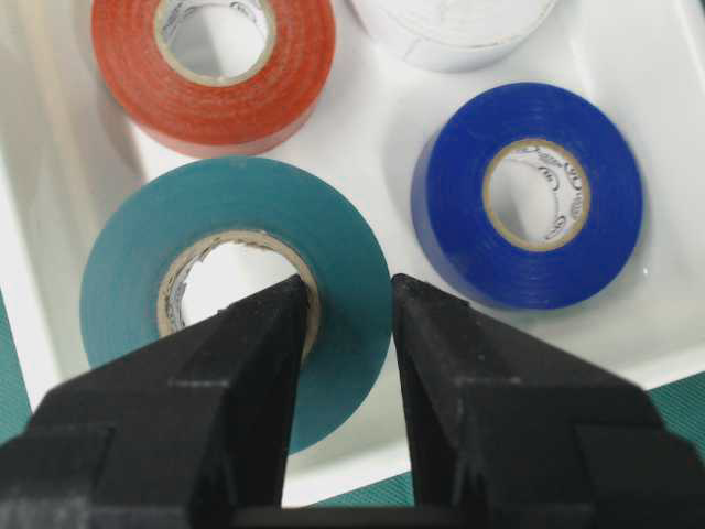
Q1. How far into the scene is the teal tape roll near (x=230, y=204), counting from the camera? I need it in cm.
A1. 15.3 cm

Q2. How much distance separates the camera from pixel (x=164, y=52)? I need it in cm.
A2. 22.1 cm

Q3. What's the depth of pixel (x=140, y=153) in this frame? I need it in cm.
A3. 23.5 cm

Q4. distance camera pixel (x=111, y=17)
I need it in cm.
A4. 22.0 cm

